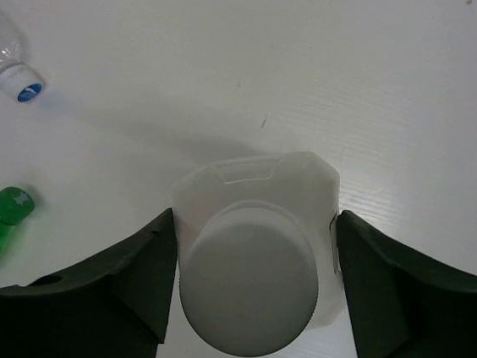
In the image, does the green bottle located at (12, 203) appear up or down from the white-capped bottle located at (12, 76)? Down
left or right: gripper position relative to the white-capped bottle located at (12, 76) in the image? Right
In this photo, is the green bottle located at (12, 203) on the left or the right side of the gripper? Left
